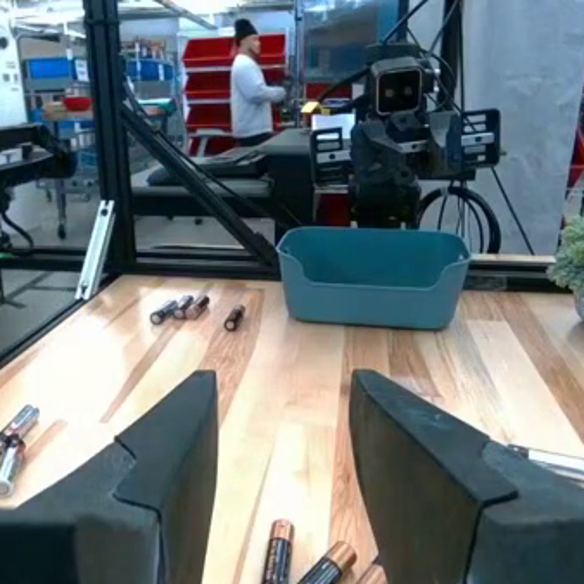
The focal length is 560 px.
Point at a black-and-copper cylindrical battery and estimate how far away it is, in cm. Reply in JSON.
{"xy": [279, 553], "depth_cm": 29.9}
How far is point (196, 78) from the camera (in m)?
3.769
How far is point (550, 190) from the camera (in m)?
2.345
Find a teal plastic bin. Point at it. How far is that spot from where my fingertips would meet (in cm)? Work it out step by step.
Where the fingertips would meet: at (280, 398), depth ~ 10.9 cm
Teal plastic bin: at (401, 272), depth ~ 67.6 cm
Forward = object depth - fingertip depth = 67.6 - 10.9 = 56.7 cm
Right of the fingertips ~ 20.1 cm
Down from the fingertips ~ -5.6 cm
Distance = sqrt(forward**2 + right**2 + down**2) = sqrt(56.7**2 + 20.1**2 + (-5.6)**2) = 60.4 cm
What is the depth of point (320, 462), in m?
0.393
